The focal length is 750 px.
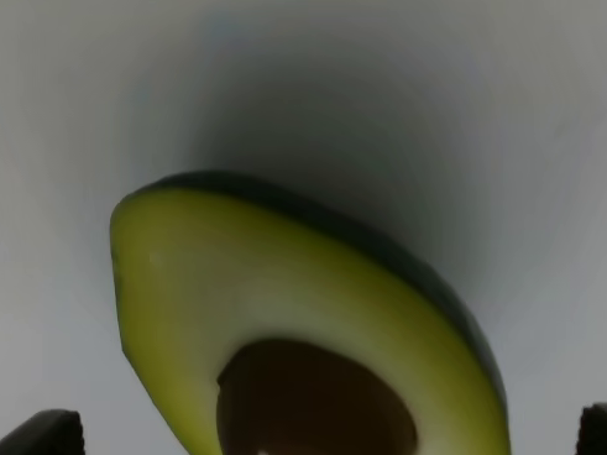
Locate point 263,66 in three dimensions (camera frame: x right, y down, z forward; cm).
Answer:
(-0.8, -3.1, 14.6)

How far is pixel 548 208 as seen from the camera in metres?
0.163

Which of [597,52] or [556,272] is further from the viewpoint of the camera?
[556,272]

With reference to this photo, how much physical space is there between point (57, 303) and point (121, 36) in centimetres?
6.8

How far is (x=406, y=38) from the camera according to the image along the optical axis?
0.143 meters

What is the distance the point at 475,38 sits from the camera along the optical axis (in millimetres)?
143

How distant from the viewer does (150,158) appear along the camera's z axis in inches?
6.17

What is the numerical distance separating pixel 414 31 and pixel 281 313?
0.192 feet

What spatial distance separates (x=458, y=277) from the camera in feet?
0.571

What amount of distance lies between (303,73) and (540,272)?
0.073 m

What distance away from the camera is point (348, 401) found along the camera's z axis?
133 mm

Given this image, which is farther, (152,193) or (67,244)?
(67,244)

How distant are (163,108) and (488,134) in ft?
0.216

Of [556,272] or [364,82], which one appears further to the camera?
[556,272]

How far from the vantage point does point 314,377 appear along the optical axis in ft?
0.437

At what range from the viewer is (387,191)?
160 mm

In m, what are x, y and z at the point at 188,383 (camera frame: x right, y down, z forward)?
(-0.022, 0.030, 0.143)

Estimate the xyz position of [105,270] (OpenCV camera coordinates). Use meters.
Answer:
(-0.045, 0.010, 0.172)

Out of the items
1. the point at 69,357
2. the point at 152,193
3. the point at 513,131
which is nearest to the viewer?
the point at 152,193

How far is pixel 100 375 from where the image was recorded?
189 millimetres

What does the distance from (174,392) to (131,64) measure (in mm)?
64

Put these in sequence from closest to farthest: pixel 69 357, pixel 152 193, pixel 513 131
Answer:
pixel 152 193
pixel 513 131
pixel 69 357

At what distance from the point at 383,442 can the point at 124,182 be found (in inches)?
2.98
